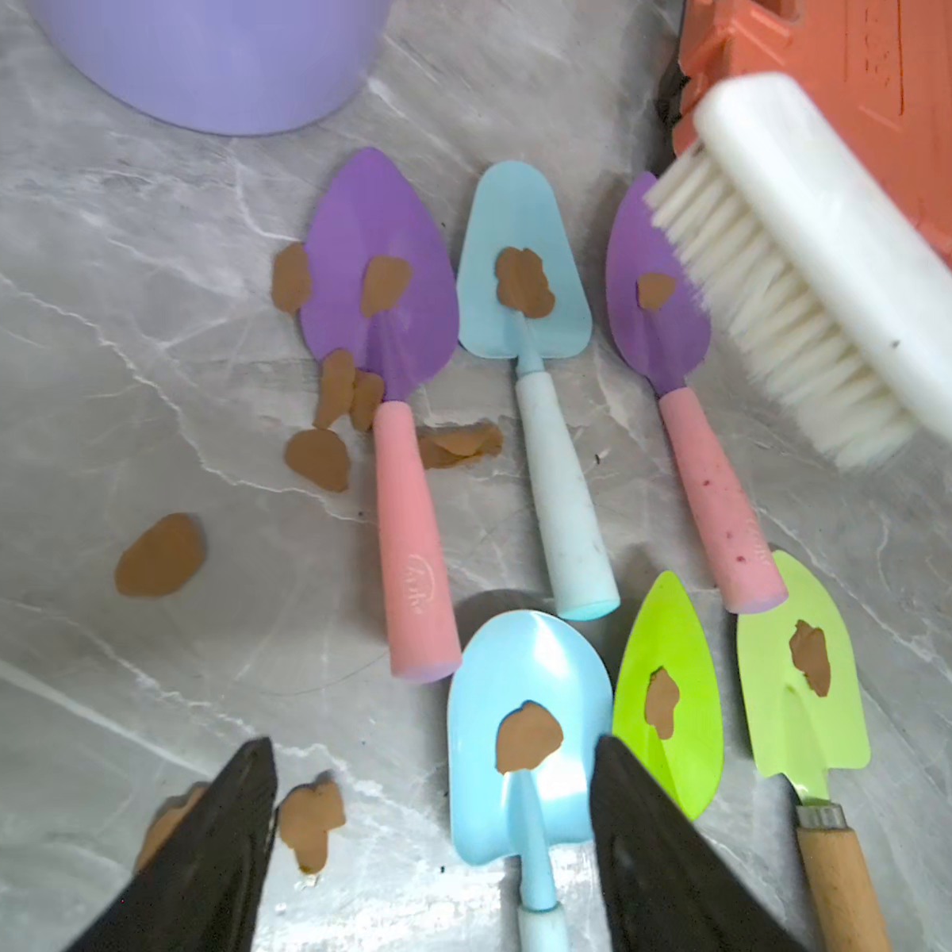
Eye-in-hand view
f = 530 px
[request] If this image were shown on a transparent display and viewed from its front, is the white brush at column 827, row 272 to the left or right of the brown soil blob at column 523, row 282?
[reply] right
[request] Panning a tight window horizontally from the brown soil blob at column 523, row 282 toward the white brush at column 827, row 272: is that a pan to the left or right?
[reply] right
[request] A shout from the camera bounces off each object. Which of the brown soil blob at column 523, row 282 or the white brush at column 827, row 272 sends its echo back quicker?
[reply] the white brush
